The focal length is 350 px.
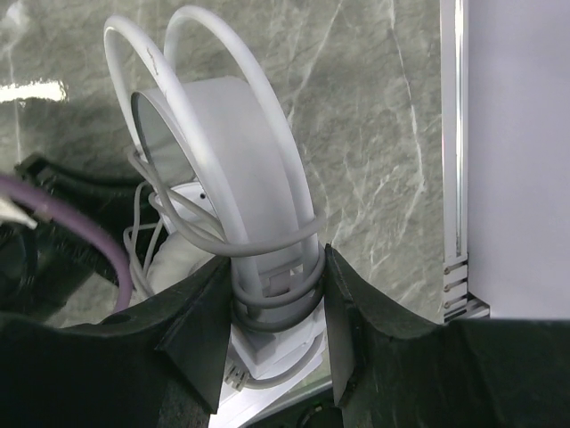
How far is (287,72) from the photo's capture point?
0.320 metres

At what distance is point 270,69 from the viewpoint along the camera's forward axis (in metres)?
0.314

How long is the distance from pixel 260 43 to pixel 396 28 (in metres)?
0.142

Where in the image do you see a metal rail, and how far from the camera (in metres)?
(454, 178), 0.437 metres

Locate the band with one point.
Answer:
(223,134)

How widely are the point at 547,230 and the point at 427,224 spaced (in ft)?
0.422

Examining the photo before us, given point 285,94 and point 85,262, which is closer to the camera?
point 85,262

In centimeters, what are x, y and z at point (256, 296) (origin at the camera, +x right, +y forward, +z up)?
(-1.2, 11.5, -2.8)

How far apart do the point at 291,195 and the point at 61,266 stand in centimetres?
18.1

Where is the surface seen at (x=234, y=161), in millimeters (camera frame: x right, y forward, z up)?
(-17, 106, 15)

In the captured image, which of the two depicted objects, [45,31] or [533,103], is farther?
[533,103]

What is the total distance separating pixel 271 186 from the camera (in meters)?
0.113

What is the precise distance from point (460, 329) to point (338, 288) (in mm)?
66

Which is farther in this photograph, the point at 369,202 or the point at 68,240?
the point at 369,202

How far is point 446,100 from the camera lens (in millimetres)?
398

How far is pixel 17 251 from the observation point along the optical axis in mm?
206

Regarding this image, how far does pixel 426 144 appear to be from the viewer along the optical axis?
399 millimetres

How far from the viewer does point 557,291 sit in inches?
15.86

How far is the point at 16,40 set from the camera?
0.247 meters
